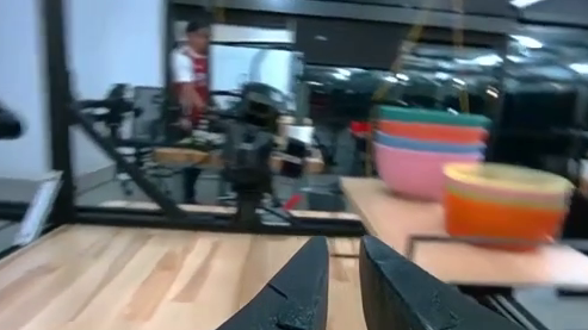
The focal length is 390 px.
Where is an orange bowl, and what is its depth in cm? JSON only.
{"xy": [431, 132], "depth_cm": 51.3}
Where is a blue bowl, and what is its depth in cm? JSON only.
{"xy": [394, 141], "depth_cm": 52.8}
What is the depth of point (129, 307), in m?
0.494
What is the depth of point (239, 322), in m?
0.062
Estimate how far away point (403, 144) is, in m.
0.520
